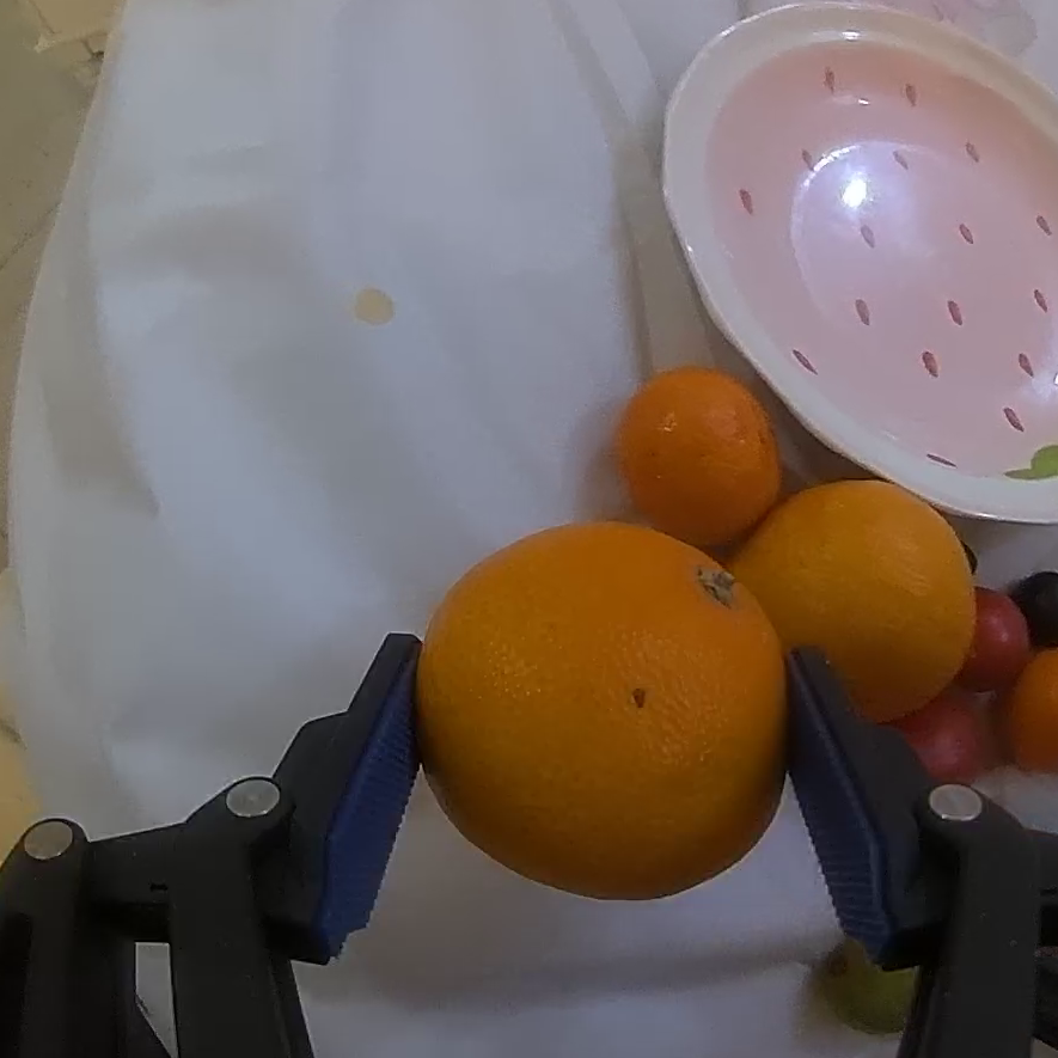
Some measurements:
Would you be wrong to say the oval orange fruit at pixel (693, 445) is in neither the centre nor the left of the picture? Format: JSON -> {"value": "no"}
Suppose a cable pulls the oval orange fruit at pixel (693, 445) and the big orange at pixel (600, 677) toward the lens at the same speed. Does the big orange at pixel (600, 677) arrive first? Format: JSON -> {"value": "yes"}
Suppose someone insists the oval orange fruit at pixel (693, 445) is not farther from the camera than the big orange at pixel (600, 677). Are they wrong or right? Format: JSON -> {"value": "wrong"}
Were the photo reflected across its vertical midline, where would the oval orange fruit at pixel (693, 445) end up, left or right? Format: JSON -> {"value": "left"}
